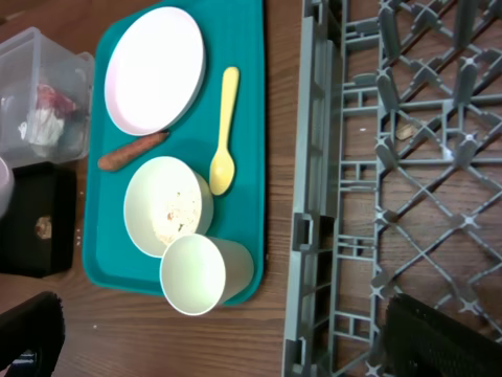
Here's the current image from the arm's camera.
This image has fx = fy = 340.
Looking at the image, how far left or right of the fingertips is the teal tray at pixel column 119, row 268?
152 millimeters left

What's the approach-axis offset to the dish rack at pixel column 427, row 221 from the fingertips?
~187 millimeters

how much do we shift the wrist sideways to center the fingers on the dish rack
178 millimeters right

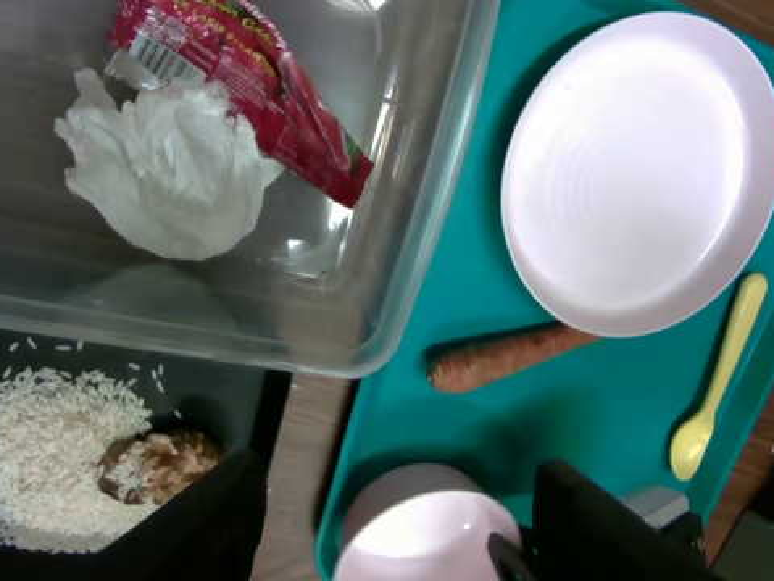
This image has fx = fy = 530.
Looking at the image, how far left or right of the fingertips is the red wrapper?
95 millimeters left

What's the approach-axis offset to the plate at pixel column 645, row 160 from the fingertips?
~255 millimeters

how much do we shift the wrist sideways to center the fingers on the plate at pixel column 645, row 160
151 millimeters right

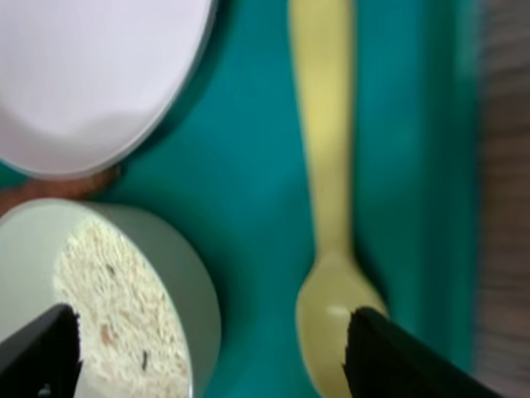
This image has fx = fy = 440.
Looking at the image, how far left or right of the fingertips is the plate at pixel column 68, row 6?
71 millimeters left

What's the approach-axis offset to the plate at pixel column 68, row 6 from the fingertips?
~157 millimeters

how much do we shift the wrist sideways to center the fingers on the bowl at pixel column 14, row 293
98 millimeters left

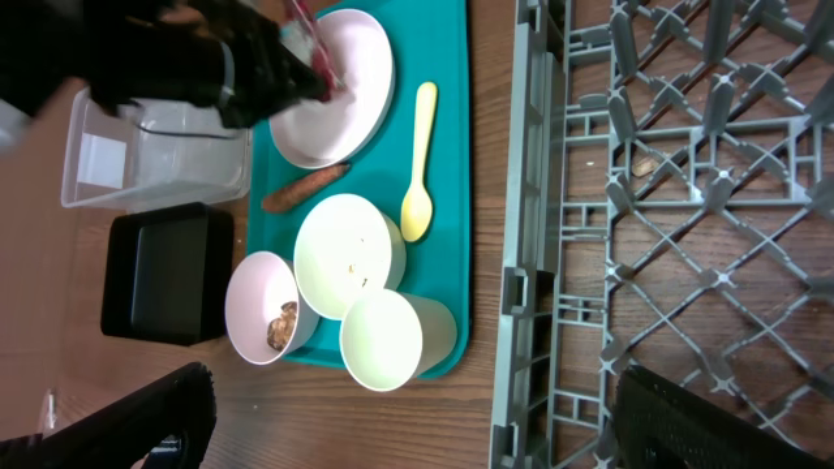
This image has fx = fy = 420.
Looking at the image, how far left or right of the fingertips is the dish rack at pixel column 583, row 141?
132 millimeters right

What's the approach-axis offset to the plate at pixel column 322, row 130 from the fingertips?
~425 millimeters

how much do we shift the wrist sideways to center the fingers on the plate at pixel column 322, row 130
109 millimeters left

